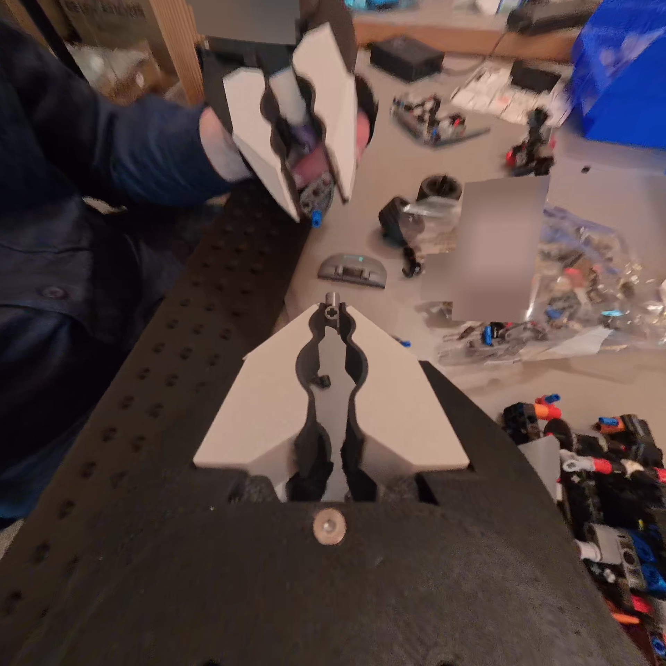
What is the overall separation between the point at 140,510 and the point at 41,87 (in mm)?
401

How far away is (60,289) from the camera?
0.769 ft

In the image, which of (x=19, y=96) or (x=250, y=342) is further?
(x=19, y=96)

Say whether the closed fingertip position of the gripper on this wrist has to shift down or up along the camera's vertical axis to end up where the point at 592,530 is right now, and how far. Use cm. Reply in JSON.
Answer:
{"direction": "down", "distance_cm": 11.0}

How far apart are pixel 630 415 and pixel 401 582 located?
18.1 centimetres

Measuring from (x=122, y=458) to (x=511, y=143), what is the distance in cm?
52.8

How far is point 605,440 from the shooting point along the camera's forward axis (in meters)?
0.173

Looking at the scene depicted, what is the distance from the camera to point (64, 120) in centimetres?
27.6

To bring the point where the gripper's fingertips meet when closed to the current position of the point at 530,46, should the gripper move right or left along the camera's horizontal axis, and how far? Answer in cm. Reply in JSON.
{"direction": "right", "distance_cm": 32.7}

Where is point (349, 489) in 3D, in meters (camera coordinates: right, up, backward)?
(0.011, -0.104, -0.185)

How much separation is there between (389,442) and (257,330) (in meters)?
0.170

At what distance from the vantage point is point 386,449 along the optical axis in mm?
67

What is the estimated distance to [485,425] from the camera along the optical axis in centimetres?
7.3

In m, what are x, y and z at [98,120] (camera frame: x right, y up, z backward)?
(-0.251, 0.228, -0.300)

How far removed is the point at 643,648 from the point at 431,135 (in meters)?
0.462

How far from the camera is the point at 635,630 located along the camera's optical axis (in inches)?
5.12

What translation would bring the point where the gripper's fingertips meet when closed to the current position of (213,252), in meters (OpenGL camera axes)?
(-0.110, 0.059, -0.105)

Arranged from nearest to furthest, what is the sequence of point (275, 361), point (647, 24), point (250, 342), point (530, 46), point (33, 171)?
point (275, 361) → point (250, 342) → point (33, 171) → point (647, 24) → point (530, 46)

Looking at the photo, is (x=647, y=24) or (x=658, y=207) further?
(x=647, y=24)

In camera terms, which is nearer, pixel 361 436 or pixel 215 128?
pixel 361 436

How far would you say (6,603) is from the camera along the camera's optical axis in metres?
0.145

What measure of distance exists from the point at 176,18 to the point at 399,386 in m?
0.721

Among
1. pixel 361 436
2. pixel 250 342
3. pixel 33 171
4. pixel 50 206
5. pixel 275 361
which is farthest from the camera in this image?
pixel 50 206

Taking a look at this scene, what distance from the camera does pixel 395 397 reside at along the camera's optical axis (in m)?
0.080

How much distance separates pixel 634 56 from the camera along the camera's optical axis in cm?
38.4

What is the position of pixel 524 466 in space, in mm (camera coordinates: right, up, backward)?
(43, -30, -64)

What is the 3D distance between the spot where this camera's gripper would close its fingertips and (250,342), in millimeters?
90
